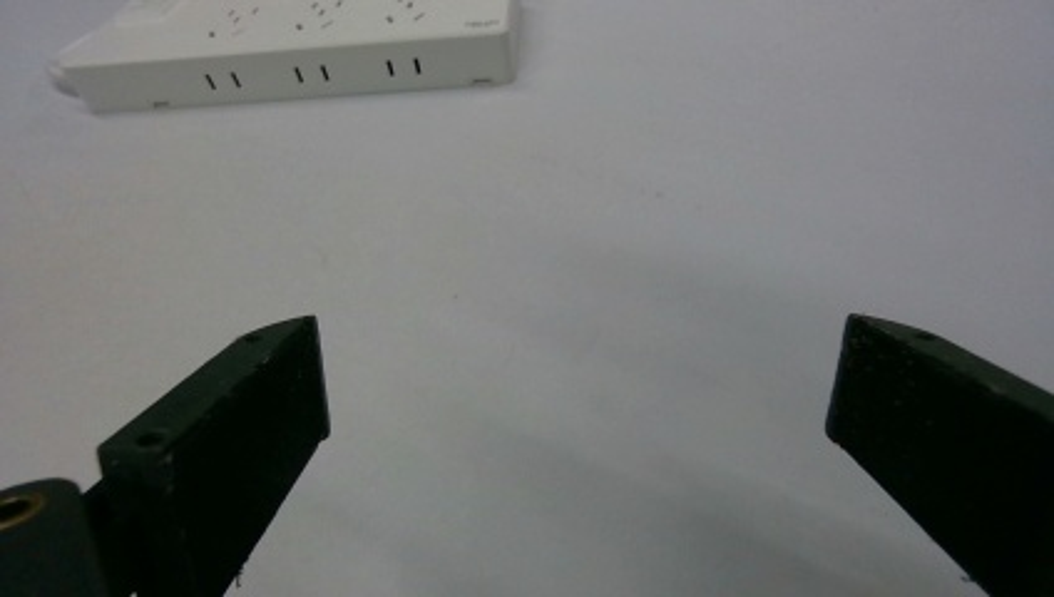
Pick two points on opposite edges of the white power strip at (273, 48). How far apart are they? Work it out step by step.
True span ~ 21.9 cm
Opposite edges: (57, 59), (517, 36)
Apparent span = sqrt((517 - 57)**2 + (59 - 36)**2) = 461 px
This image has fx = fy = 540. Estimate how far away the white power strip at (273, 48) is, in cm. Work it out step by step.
Depth = focal length * true span / apparent span = 540 * 21.9 / 461 = 25.7 cm
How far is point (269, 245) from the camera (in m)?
0.193
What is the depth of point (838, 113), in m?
0.212
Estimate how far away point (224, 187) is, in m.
0.218
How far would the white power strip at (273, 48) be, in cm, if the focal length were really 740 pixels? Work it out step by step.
Depth = focal length * true span / apparent span = 740 * 21.9 / 461 = 35.2 cm
